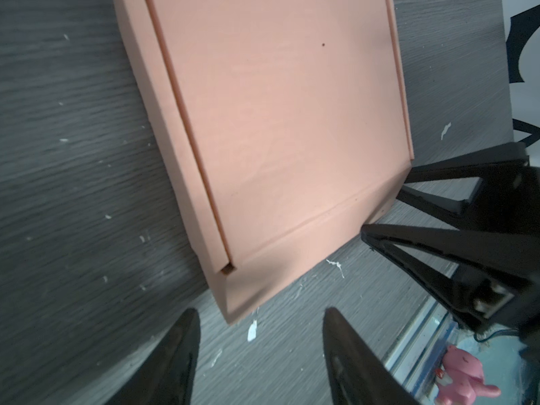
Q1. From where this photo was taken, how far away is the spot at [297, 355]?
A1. 16.6 cm

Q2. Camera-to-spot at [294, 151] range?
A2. 10.3 cm

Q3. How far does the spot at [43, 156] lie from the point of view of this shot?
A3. 8.5 cm

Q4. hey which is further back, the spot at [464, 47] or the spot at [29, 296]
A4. the spot at [464, 47]

